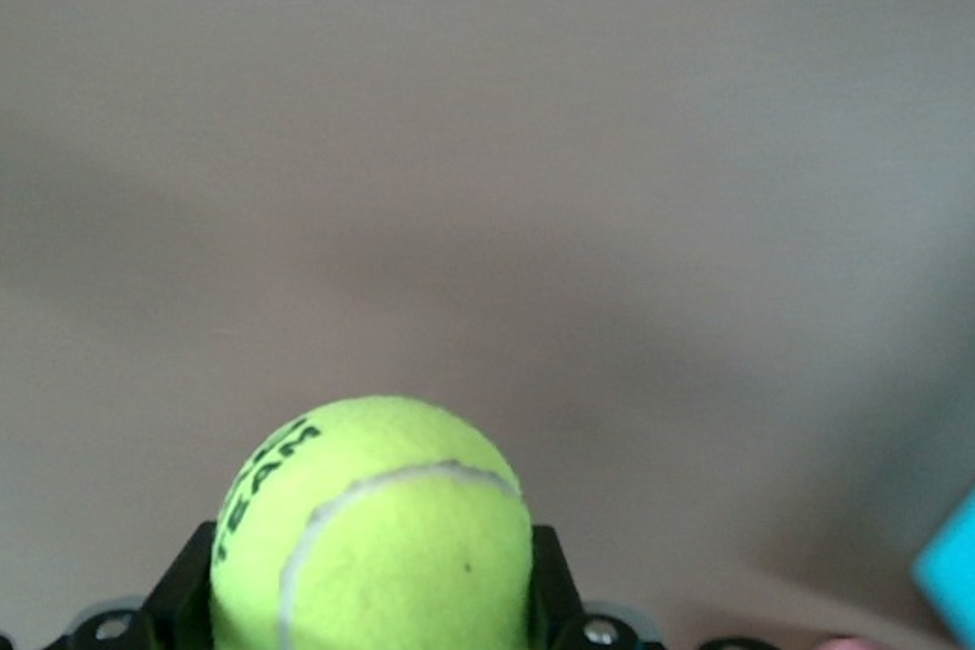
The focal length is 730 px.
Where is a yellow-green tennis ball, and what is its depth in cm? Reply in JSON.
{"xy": [373, 549], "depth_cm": 11.8}
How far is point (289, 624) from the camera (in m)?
0.12
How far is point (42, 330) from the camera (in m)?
0.31
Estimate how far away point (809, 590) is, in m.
0.36
